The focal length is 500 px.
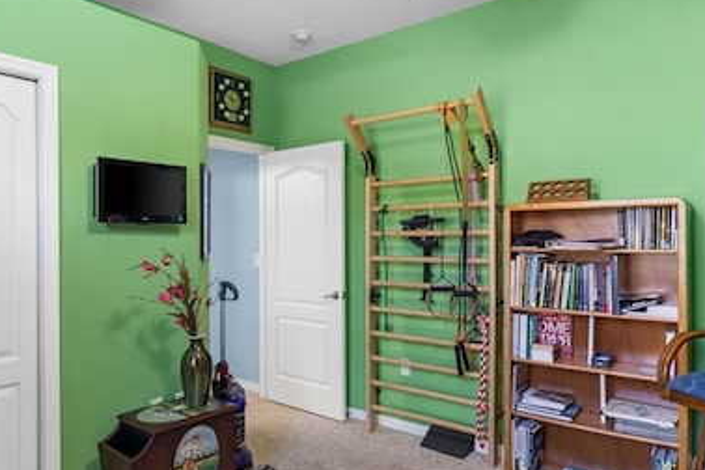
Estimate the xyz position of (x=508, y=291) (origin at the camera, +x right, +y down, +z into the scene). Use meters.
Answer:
(0.87, 0.32, 2.87)

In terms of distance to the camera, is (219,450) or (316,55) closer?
(219,450)

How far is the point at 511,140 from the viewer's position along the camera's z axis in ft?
10.4

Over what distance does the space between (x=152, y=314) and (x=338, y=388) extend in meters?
1.69

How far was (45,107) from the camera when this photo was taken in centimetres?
218

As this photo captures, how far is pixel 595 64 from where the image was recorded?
2910 mm

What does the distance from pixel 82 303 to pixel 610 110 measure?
2.91m

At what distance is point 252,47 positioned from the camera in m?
3.92

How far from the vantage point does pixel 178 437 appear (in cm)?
223

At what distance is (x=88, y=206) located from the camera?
2308 mm

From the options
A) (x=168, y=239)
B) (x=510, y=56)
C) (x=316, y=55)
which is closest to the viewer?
(x=168, y=239)

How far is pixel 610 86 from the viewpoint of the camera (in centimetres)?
286

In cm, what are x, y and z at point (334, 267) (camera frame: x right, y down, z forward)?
(-14, 25, 377)

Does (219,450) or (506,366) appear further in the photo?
(506,366)

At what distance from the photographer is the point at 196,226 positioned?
2.75 meters

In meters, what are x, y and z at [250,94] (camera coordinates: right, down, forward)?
(-0.83, -1.13, 4.09)

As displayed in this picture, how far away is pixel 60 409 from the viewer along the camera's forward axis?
7.20 ft

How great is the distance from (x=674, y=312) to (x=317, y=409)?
8.14 ft

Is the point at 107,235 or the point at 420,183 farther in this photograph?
the point at 420,183

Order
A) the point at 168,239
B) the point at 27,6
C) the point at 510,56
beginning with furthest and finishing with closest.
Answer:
the point at 510,56 → the point at 168,239 → the point at 27,6

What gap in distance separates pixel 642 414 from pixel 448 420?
4.03ft

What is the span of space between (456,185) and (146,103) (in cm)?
194

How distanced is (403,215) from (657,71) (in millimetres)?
1667
